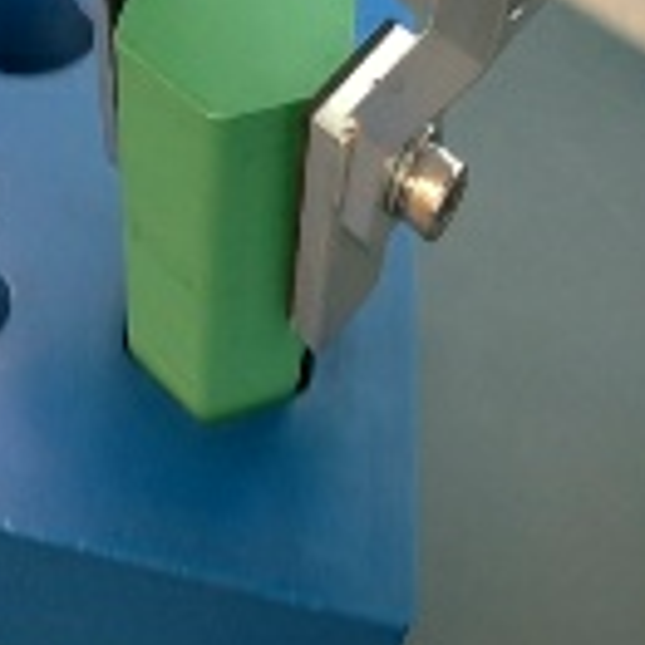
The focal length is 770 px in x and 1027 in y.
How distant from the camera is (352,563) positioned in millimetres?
140

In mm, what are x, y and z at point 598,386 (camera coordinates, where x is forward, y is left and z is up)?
(238, -78, -14)

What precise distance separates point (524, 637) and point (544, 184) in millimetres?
131

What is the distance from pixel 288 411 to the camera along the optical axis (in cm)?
15.4

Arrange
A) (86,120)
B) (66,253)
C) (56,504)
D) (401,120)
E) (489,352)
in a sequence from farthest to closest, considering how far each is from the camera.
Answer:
(489,352) → (86,120) → (66,253) → (56,504) → (401,120)

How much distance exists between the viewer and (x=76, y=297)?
15.8cm

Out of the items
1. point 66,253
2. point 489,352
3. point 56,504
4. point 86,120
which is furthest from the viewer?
point 489,352

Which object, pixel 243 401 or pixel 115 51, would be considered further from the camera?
pixel 243 401

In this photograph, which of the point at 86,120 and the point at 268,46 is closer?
the point at 268,46

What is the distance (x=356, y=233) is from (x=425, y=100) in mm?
17

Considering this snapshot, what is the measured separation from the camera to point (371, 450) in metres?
0.153

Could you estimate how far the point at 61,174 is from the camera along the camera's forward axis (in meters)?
0.176

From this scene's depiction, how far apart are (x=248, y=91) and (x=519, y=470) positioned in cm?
13.3

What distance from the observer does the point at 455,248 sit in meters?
0.258

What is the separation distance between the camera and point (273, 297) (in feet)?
0.449

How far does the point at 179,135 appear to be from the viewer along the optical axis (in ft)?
0.380

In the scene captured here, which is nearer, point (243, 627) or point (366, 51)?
point (366, 51)

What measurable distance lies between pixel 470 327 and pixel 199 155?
142mm

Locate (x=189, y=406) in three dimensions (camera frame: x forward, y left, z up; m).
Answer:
(0.146, 0.026, -0.012)

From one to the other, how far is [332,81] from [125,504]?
67mm

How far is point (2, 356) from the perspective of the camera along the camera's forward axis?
147 millimetres

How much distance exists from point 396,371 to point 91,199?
7.5 centimetres

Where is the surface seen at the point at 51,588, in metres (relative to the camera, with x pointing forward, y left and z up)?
(0.140, 0.052, -0.038)
